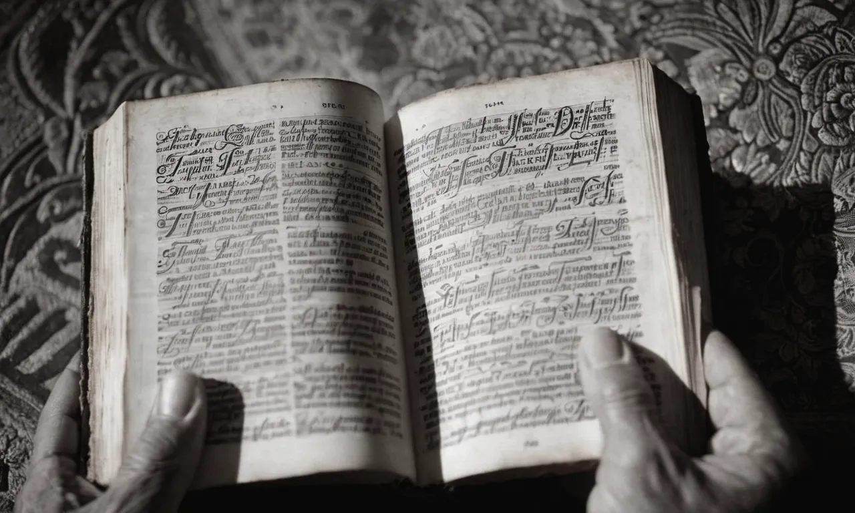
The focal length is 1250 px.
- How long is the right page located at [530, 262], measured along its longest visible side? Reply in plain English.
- 6.5 in end to end.
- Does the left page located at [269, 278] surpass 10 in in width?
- Nope
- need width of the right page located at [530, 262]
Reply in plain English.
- 4.6 in, roughly.
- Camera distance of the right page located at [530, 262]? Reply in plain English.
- The depth is 20.3 in.
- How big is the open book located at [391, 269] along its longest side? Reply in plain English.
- 10.1 in.
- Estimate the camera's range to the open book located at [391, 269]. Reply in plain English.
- About 21.0 in from the camera.
